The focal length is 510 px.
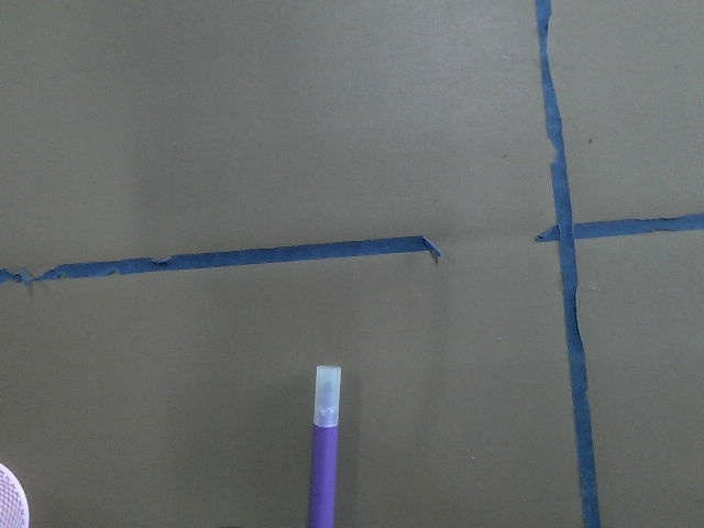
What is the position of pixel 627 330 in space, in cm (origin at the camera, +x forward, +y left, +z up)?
(31.9, -17.2, -4.3)

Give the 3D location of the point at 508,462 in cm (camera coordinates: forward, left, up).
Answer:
(31.8, -9.7, -12.5)

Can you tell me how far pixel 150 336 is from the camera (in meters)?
0.338

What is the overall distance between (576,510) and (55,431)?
13.40 inches

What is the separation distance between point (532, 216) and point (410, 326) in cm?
10.6

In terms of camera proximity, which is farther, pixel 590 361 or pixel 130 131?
pixel 130 131

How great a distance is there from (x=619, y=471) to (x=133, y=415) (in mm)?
312

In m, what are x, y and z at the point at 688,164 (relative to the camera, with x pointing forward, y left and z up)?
(0.322, -0.213, 0.062)

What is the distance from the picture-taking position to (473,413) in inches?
12.67

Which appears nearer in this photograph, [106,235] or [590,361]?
[590,361]

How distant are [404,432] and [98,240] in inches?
9.47

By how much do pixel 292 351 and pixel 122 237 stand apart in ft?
0.455

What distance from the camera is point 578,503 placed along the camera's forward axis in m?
0.314

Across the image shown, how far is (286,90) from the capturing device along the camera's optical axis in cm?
34.3

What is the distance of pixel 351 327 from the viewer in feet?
1.084

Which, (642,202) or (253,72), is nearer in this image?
(642,202)

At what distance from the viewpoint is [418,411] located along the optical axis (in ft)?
1.063

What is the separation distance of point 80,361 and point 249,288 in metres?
0.124

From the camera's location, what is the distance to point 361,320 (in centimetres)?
33.0

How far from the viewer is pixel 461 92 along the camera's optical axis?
0.335 meters

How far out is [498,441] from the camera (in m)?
0.320
